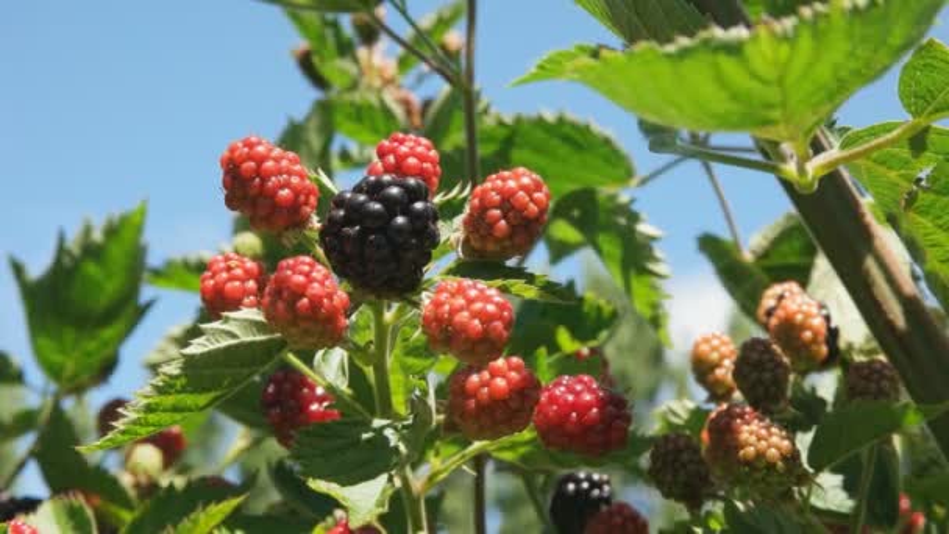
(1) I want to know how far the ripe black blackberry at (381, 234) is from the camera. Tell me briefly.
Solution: 0.384 m or so.
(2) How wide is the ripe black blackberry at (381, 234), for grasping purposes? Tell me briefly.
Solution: I'd put it at 0.021 m.
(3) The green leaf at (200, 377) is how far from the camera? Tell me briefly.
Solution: It's 0.387 m away.
